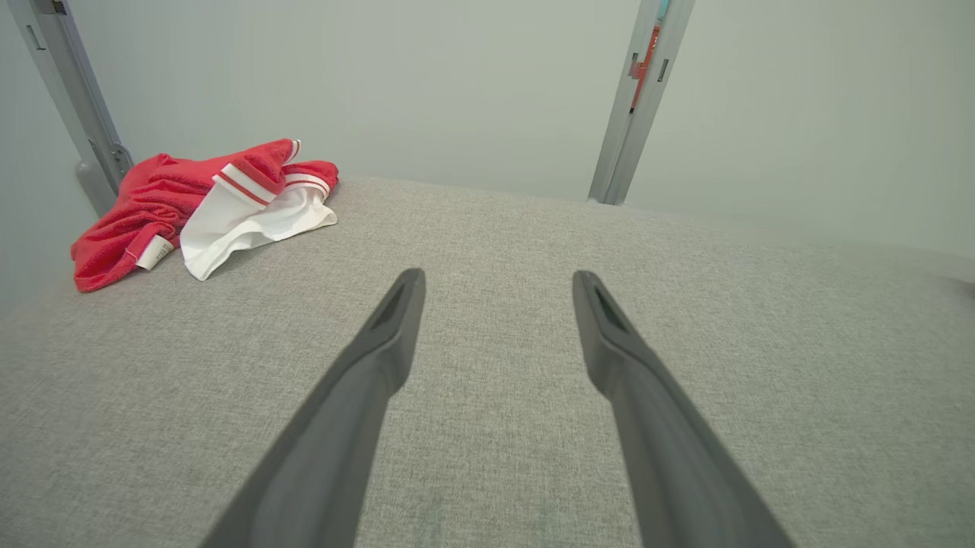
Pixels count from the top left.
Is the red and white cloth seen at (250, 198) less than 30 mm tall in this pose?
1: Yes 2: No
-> 2
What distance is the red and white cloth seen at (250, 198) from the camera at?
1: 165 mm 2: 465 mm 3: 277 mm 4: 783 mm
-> 3
